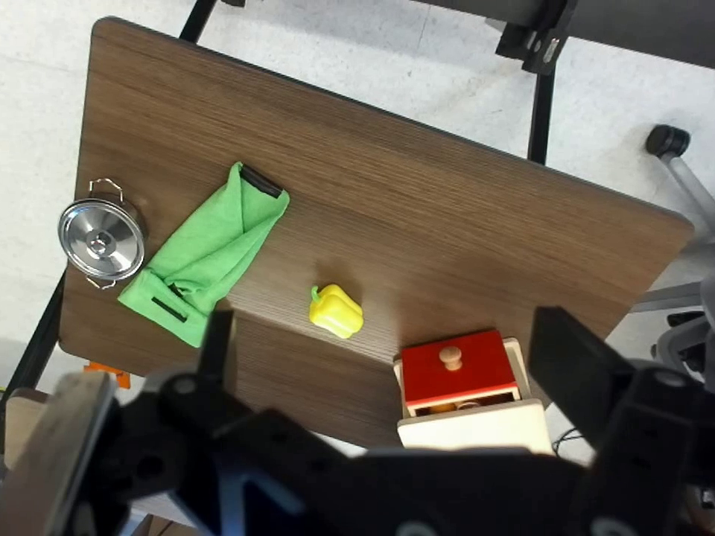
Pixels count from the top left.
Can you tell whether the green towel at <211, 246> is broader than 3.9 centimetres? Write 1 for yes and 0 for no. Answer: 1
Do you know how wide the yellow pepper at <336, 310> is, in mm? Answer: 49 millimetres wide.
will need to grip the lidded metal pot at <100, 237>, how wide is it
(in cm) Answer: The lidded metal pot at <100, 237>: about 9.9 centimetres.
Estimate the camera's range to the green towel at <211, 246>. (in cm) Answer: 62.1 centimetres, roughly.
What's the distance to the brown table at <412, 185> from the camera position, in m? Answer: It's about 0.562 metres away.
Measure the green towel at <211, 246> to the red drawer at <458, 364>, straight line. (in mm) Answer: That's roughly 311 millimetres.
